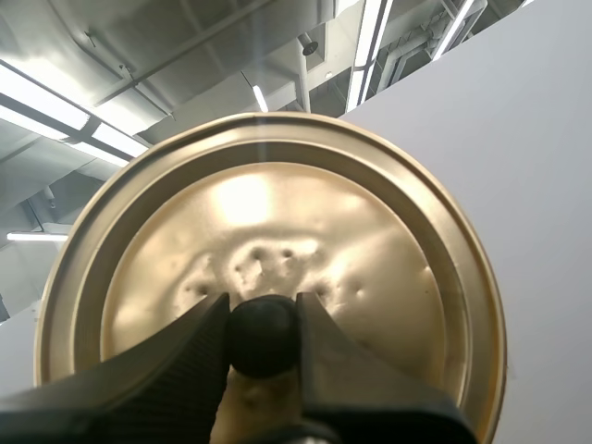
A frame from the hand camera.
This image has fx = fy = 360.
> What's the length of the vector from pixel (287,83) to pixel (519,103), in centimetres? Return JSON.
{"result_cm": 256}
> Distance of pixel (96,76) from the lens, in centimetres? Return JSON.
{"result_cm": 192}
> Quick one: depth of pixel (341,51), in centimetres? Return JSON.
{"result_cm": 306}
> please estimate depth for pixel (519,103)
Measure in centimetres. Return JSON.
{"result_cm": 51}
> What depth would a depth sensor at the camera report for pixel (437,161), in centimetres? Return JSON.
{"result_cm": 51}
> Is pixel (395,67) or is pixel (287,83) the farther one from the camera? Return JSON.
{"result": "pixel (395,67)"}
